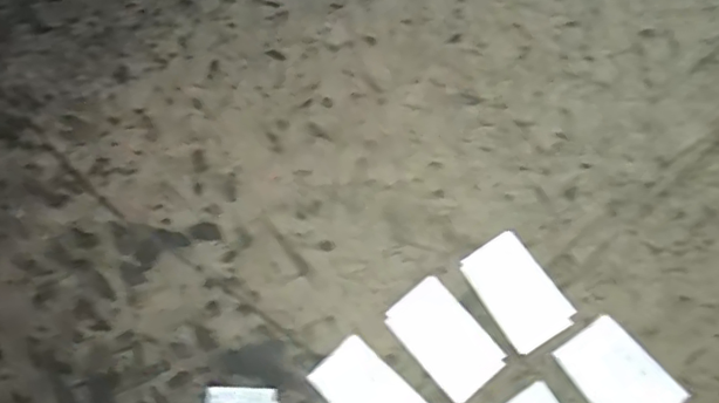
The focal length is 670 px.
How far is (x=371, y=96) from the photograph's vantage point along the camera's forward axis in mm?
651

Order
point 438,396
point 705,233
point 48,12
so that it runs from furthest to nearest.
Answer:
point 48,12 → point 705,233 → point 438,396

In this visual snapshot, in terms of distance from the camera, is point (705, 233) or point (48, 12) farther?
point (48, 12)

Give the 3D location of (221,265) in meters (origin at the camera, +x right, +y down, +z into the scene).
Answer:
(-0.118, 0.055, 0.577)

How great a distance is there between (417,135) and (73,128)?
32.0 centimetres

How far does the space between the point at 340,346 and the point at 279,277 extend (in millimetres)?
80

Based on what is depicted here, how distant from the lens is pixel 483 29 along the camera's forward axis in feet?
2.24

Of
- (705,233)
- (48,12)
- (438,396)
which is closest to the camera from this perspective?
(438,396)

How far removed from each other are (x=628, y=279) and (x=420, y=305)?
7.29 inches

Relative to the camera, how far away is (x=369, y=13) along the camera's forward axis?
2.245 feet

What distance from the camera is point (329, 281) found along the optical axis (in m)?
0.57

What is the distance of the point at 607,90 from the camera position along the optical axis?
65.7 cm

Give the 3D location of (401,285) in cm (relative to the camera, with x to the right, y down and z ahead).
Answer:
(3.6, 7.2, 57.5)

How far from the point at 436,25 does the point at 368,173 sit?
18.2 cm

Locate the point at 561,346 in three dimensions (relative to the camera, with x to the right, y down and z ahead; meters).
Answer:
(0.169, 0.121, 0.558)

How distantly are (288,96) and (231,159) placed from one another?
85 millimetres

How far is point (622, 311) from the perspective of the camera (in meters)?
0.57

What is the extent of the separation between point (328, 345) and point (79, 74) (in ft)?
1.15

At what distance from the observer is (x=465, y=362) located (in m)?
0.55

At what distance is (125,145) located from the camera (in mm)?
617

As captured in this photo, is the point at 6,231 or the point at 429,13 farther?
the point at 429,13

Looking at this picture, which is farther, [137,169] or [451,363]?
[137,169]

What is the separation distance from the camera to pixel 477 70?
2.173ft
